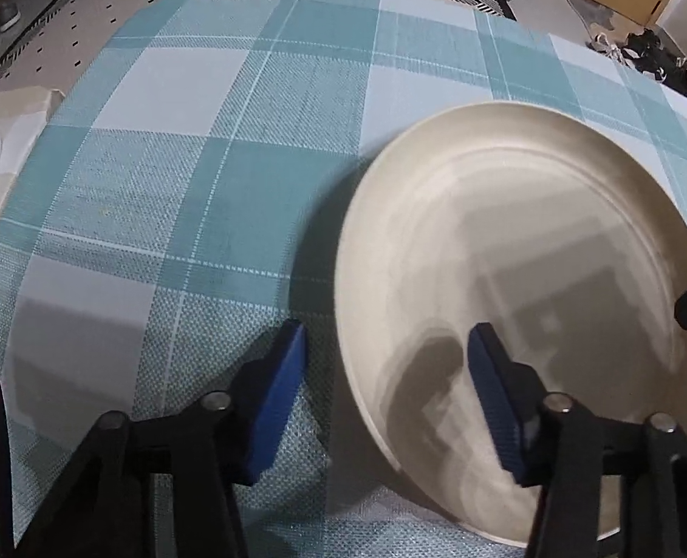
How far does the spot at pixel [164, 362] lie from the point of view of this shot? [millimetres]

121

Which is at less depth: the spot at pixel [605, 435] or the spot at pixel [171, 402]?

spot at pixel [605, 435]

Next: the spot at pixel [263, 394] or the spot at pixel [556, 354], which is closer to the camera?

spot at pixel [263, 394]

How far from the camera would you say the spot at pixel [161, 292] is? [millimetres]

130

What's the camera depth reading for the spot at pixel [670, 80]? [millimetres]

942

